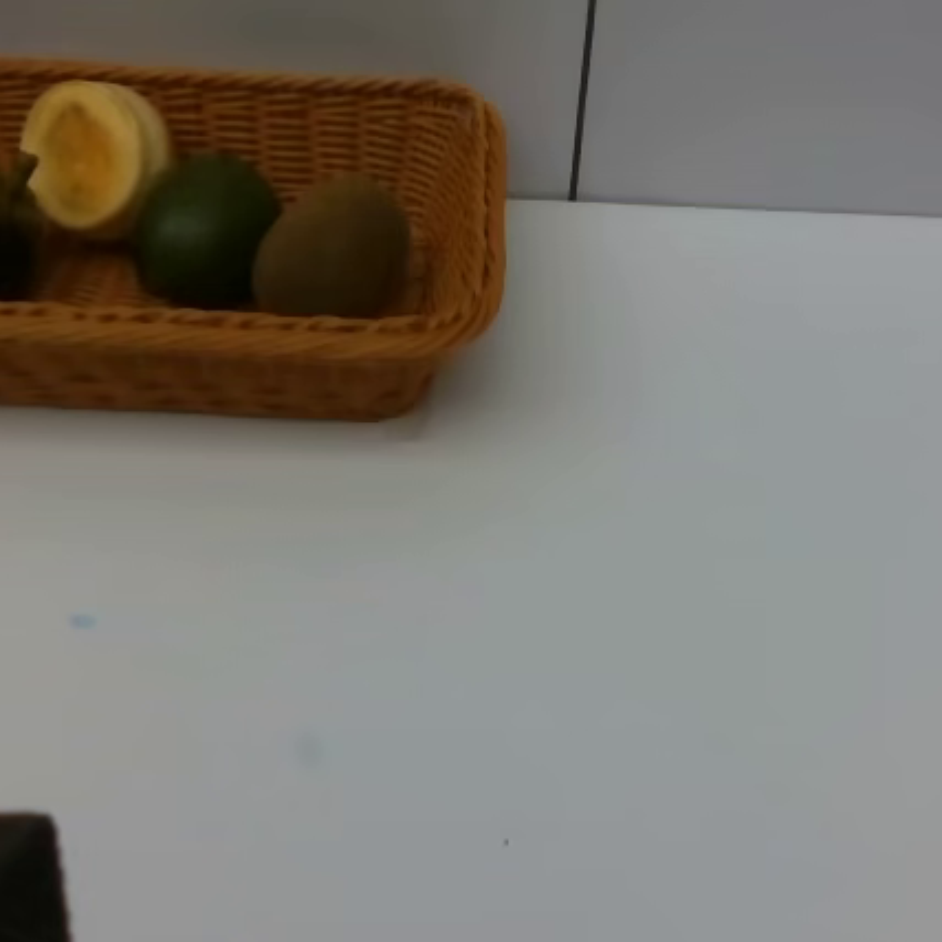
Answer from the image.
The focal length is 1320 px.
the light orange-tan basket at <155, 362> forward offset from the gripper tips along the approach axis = 39.7 centimeters
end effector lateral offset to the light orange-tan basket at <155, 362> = 12.9 centimeters to the left
